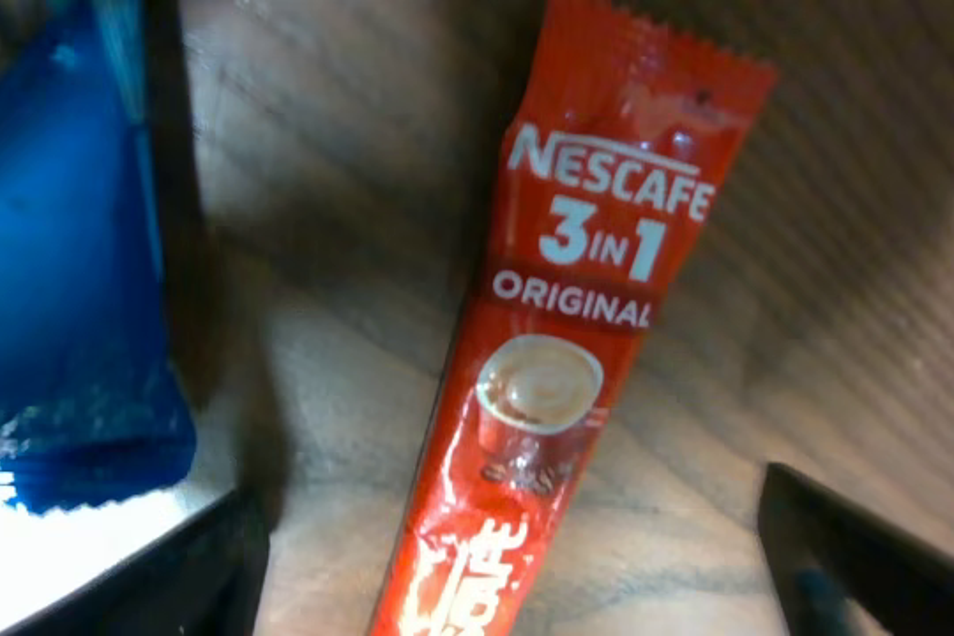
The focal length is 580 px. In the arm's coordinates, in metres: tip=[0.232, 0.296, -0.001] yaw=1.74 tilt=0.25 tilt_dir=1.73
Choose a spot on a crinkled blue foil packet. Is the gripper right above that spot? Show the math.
Crinkled blue foil packet: at (64, 433)
Spot straight below the gripper: (491, 525)
Error right in the image ≈ -0.052 m
Error up in the image ≈ 0.032 m
Image right, in the arm's axes = (cos(yaw), sin(yaw)) = (cos(1.74), sin(1.74)) = (-0.168, 0.986)
Image up, in the arm's axes = (-sin(yaw), cos(yaw)) = (-0.986, -0.168)
Move = error right × image right + error up × image up = -0.052 × (-0.168, 0.986) + 0.032 × (-0.986, -0.168) = (-0.023, -0.057) m
Goal = tip + move = (0.232, 0.296) + (-0.023, -0.057) = (0.209, 0.239) m
Length of the move = √((-0.023)² + (-0.057)²) = 0.061 m
Lined up (within 0.02 m)? 0.061 ≥ 0.02, so no
